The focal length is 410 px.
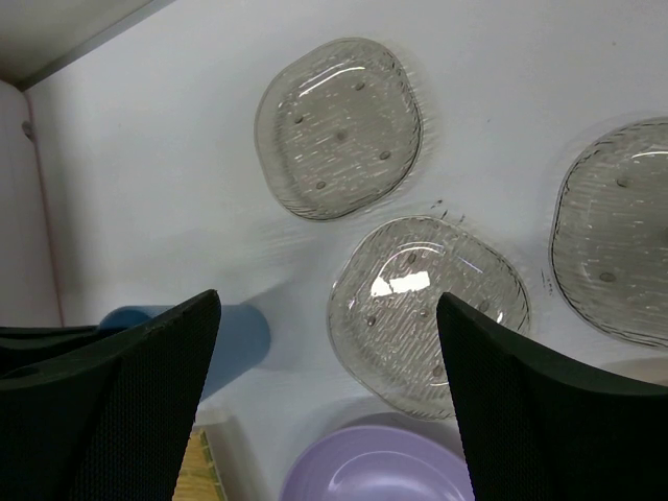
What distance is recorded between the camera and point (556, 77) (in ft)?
0.955

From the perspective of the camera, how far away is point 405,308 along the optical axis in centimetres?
33.0

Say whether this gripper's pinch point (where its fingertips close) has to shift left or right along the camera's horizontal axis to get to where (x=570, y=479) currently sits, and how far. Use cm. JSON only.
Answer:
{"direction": "right", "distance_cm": 4.3}

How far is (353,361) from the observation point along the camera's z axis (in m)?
0.347

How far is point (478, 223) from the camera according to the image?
0.310m

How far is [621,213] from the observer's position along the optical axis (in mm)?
274

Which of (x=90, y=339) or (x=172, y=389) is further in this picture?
(x=90, y=339)

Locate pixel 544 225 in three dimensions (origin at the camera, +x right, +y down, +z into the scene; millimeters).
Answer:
(144, -16, 293)

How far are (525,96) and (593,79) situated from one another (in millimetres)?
44

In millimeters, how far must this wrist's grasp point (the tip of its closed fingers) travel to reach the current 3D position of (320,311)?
214

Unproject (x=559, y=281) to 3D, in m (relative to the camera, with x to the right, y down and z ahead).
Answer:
(0.153, 0.024, 0.287)

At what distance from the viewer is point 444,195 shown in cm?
32.1

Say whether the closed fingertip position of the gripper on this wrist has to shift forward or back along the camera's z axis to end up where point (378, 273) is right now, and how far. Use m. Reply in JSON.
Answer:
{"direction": "forward", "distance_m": 0.191}

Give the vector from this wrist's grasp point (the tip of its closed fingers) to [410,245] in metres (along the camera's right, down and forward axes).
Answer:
(0.060, -0.020, 0.181)

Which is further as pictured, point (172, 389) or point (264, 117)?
point (264, 117)

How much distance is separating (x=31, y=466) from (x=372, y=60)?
13.72 inches

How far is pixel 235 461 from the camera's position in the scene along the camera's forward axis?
39.2cm

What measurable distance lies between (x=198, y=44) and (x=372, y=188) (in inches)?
9.72

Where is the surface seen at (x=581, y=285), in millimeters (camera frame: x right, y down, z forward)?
(166, 26, 283)

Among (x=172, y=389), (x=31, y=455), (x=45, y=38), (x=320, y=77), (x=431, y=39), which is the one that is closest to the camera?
(x=31, y=455)

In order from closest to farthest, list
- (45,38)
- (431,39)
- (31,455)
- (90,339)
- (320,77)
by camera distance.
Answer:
(31,455)
(90,339)
(431,39)
(320,77)
(45,38)

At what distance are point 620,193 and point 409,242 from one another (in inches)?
5.87

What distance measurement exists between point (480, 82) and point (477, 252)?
5.09 inches

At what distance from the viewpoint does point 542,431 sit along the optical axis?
0.230ft

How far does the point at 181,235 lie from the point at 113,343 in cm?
34.9

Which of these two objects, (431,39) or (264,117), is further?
(264,117)

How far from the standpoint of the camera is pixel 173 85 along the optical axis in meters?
0.430
